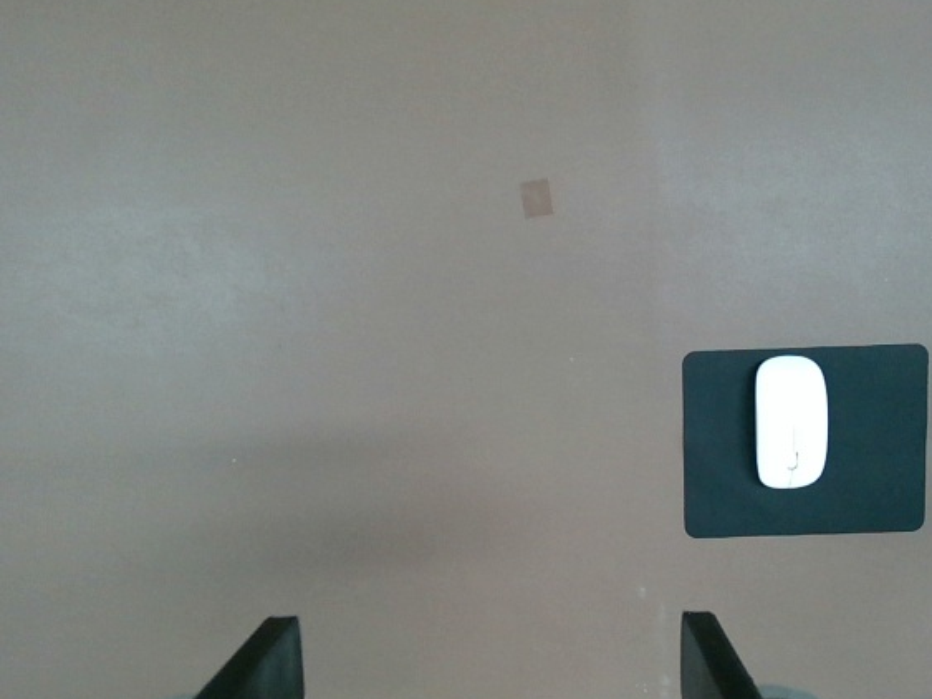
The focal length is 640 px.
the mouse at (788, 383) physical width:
0.06 m.
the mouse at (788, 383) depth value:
0.53 m.
